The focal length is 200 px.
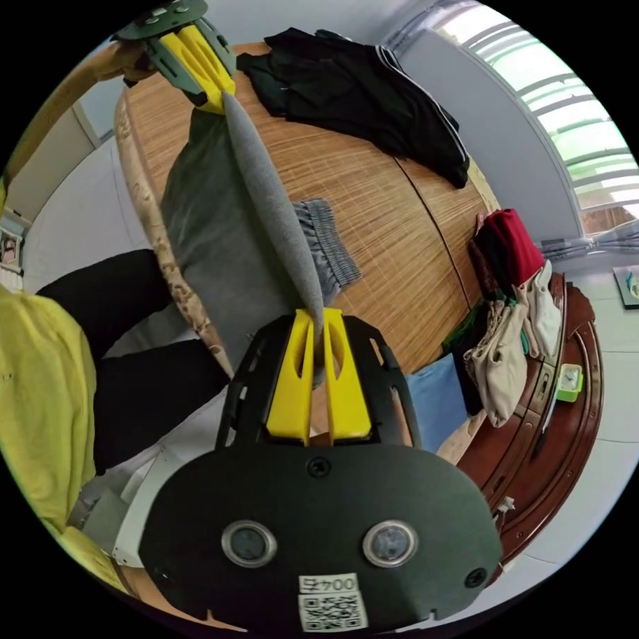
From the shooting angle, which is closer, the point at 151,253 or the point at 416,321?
the point at 151,253

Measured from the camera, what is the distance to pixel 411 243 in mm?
529

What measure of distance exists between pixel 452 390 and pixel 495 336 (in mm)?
223

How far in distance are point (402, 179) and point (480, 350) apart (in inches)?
23.77

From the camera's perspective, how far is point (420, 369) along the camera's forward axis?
0.541 meters

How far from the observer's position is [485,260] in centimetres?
60.8

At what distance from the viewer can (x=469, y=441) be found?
1.692 feet

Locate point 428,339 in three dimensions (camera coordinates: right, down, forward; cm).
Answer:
(34.1, 6.1, 55.1)

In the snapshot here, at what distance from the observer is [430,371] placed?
500 millimetres

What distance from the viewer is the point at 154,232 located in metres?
0.306

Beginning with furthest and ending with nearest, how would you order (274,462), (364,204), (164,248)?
(364,204) → (164,248) → (274,462)

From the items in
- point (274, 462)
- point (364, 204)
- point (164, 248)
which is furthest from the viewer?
point (364, 204)

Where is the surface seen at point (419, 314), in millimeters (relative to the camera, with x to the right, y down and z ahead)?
(298, -15, 536)

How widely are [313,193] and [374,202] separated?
18.2cm

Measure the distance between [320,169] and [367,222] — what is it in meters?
0.195

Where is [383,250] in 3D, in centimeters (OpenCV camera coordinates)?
(17.4, -18.6, 49.3)

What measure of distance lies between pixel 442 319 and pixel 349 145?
642mm

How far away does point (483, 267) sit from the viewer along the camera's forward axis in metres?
0.633

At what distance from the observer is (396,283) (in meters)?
0.506

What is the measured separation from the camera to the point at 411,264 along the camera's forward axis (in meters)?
0.526

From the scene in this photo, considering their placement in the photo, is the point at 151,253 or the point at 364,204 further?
the point at 364,204

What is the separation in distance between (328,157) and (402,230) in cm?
30.4

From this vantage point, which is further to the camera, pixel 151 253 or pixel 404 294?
pixel 404 294
